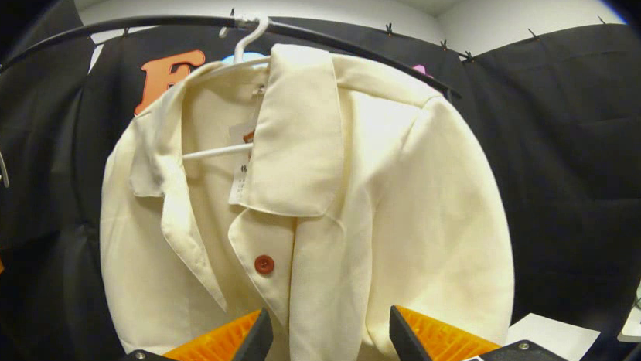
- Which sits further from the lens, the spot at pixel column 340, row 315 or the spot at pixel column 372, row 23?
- The spot at pixel column 372, row 23
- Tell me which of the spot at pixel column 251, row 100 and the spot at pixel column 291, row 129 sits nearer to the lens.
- The spot at pixel column 291, row 129
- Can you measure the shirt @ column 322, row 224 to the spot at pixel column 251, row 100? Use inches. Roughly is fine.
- 7 in
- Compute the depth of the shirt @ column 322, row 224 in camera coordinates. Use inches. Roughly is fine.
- 6 in
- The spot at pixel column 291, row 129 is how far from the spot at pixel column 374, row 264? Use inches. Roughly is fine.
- 5 in
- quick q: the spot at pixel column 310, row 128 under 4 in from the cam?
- No
